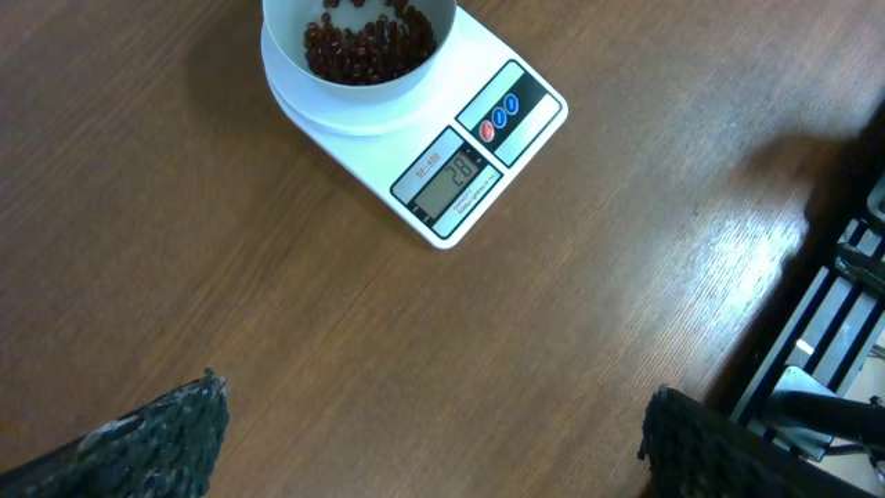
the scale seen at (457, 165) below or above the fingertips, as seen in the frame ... above
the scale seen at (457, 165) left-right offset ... 10 millimetres to the right
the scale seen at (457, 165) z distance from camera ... 332 millimetres
